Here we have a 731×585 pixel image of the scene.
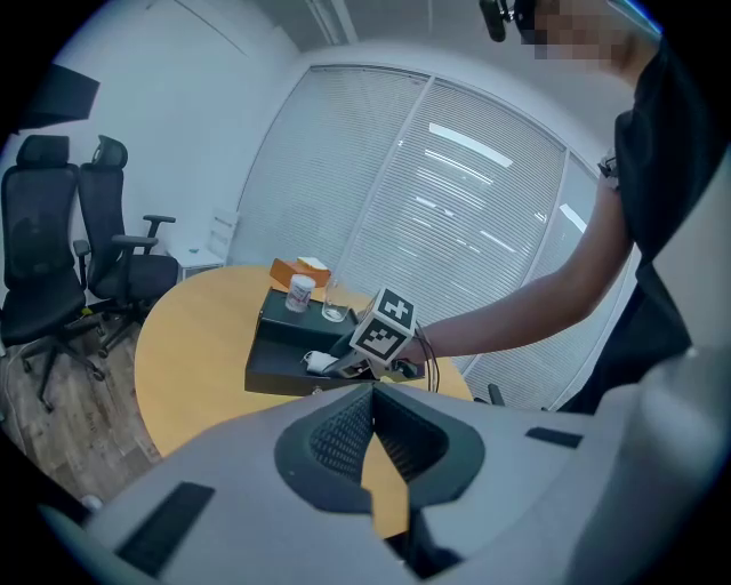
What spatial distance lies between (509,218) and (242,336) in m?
1.317

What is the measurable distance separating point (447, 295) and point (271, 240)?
4.130 feet

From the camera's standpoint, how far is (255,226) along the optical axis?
45.48 inches

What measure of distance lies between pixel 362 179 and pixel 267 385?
1110 mm

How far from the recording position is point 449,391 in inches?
17.98

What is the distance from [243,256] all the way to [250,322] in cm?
118.9

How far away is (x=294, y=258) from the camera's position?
3.727ft

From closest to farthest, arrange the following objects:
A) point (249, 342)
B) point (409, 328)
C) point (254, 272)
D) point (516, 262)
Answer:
point (409, 328) → point (249, 342) → point (254, 272) → point (516, 262)

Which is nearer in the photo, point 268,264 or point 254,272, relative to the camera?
point 254,272

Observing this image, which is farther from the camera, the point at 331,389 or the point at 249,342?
the point at 249,342

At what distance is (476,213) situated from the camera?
83.6cm

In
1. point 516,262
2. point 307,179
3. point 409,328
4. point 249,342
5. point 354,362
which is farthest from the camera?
point 307,179

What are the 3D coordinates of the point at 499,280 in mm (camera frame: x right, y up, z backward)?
(789, 80, -877)

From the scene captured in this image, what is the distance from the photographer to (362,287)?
1.067 meters

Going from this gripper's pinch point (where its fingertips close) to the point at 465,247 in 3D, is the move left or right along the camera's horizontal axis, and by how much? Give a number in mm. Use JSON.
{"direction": "right", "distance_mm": 555}

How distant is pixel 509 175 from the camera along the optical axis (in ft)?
2.410

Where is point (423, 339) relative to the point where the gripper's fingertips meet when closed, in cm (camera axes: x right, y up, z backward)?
(8.0, -1.9, -14.8)

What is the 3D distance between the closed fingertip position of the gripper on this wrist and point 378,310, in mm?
111

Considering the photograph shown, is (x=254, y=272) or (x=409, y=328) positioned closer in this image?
(x=409, y=328)

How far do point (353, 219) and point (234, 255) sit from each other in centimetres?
108.3

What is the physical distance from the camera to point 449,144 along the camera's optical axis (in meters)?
0.781

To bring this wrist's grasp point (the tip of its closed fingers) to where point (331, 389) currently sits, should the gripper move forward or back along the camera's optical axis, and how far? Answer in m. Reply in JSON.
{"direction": "forward", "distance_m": 0.165}

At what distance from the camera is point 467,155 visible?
2.536 feet

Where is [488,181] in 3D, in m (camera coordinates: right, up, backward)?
(0.710, 0.662, -0.779)

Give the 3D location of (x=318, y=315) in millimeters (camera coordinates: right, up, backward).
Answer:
(-121, -55, -416)

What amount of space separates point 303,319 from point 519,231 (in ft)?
3.955

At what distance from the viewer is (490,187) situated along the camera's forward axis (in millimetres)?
785
